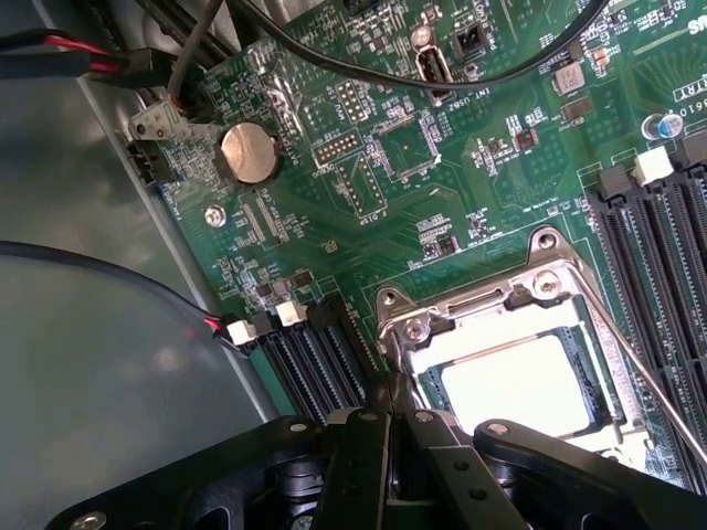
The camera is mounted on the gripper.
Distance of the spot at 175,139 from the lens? 6.2 in
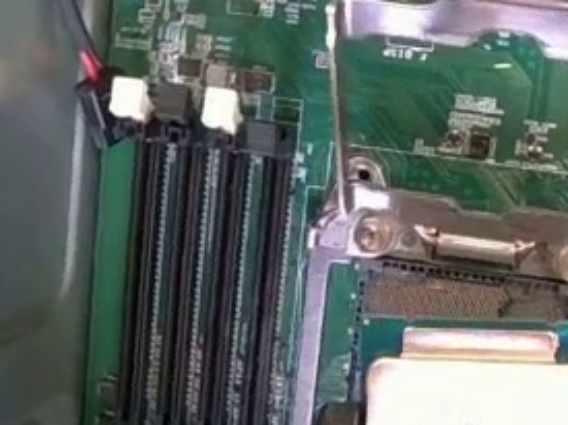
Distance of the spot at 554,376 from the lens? 5.4 in
